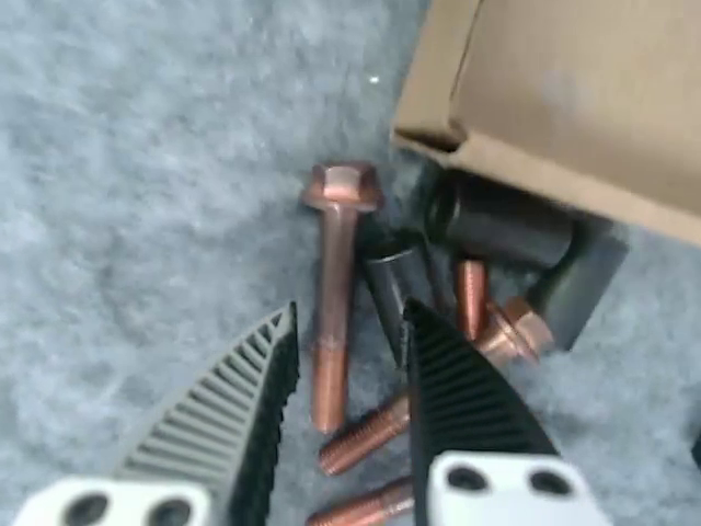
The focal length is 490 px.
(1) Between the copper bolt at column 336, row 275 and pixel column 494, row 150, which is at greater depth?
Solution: The copper bolt at column 336, row 275, by depth.
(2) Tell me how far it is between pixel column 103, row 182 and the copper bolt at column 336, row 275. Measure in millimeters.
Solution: 62 mm or so.
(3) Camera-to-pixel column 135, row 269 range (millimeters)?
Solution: Estimated at 126 mm.
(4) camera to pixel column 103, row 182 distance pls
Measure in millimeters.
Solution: 122 mm or so.
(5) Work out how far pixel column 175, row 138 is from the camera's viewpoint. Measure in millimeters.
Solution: Pixel column 175, row 138 sits about 123 mm away.
